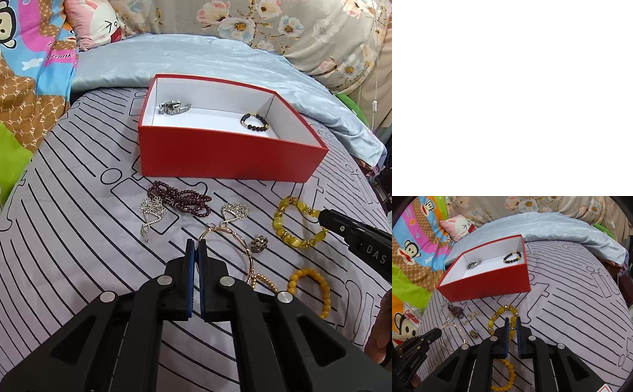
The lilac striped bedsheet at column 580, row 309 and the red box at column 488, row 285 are 17.8 centimeters apart.
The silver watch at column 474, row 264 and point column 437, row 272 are 30.0 centimeters apart.
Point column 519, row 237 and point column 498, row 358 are 30.3 centimeters apart.
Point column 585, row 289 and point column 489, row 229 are 76.9 centimeters apart.
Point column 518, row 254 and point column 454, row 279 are 22.4 centimeters apart.
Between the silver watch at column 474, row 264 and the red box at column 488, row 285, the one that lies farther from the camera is the silver watch.
